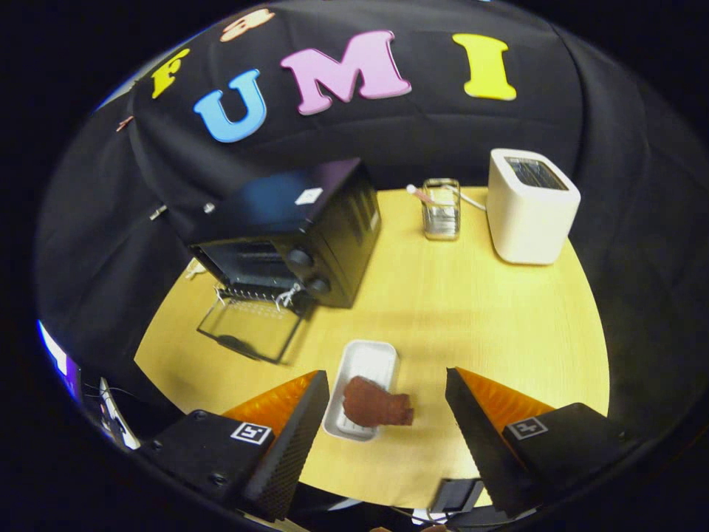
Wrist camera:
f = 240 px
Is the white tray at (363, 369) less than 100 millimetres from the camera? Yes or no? no
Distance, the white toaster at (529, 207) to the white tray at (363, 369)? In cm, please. That's roughly 34.5 centimetres.
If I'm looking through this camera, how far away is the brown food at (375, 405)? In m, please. Looks like 0.229 metres.
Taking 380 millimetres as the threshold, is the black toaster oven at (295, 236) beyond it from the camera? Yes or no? no
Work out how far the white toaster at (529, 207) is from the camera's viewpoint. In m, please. About 0.263 metres.
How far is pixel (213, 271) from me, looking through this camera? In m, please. Maybe 0.481 metres.
